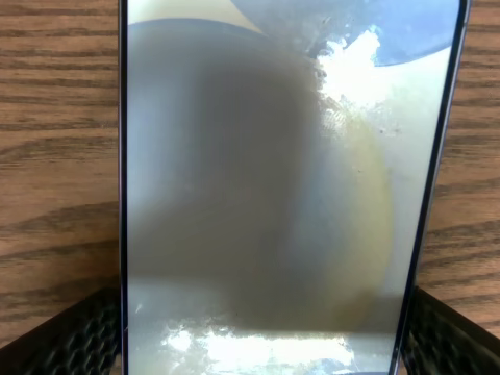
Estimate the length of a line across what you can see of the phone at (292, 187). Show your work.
Physical size ~ 7.6 cm
Endpoints: (120, 187), (432, 187)
Apparent size = 432 - 120 = 312 px
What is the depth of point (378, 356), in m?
0.091
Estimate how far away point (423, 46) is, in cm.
7.3
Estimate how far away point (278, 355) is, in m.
0.090
